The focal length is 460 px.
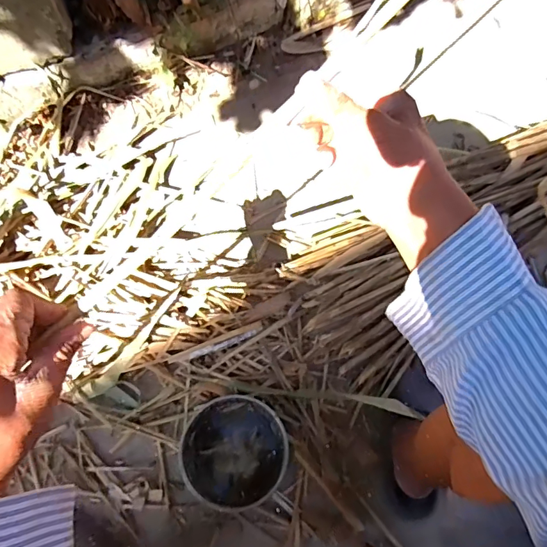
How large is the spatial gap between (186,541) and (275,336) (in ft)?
1.16

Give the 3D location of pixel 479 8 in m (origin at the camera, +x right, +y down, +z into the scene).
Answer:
(0.500, -0.644, 1.127)

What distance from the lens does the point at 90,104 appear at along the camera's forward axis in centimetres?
96.1

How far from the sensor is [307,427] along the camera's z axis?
769 mm

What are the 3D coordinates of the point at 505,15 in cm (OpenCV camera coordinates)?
(56.7, -63.1, 113.3)

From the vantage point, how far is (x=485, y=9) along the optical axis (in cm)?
113.3

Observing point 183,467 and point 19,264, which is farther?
point 19,264

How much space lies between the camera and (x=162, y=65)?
97.7 centimetres

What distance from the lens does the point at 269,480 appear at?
75.3 centimetres

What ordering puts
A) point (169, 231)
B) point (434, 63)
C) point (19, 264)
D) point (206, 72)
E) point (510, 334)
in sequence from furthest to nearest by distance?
point (434, 63) > point (206, 72) > point (169, 231) > point (19, 264) > point (510, 334)

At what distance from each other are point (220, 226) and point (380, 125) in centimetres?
62.5

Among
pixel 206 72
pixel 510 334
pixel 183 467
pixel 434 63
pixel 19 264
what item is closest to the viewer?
pixel 510 334

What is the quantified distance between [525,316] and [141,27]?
0.92m

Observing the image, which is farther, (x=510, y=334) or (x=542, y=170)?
(x=542, y=170)

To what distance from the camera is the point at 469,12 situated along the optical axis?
112.2cm

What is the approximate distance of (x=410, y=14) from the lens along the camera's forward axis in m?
1.10

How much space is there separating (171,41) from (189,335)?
588 mm

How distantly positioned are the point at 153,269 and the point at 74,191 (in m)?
0.21

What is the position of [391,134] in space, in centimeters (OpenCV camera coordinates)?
(7.8, -9.3, 31.0)

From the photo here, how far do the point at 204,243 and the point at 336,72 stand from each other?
20.45 inches

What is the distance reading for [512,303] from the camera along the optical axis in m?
0.29

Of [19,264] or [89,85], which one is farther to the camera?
[89,85]

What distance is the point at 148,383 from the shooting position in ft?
2.63
